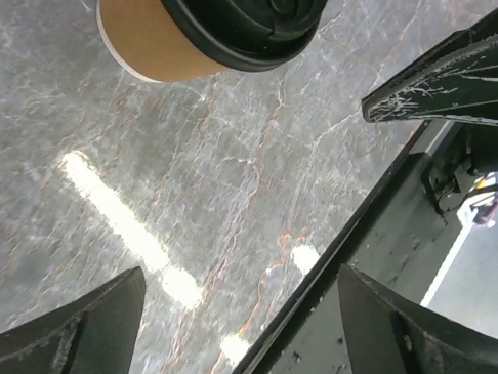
the cup at 169,30 horizontal side vs hand = Left.
TCP to the cup at 169,30 along tool axis = 8.2 cm.
the black lid at 251,25 separation from fingertips = 9.1 cm.
